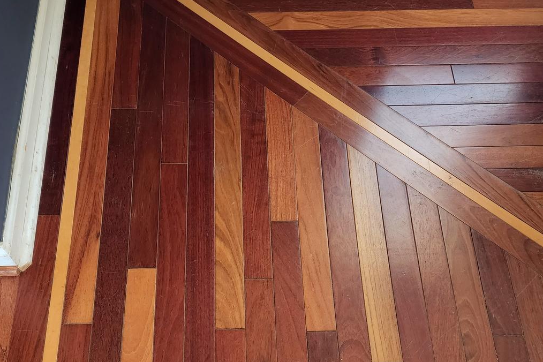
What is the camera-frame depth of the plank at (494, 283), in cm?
108.0
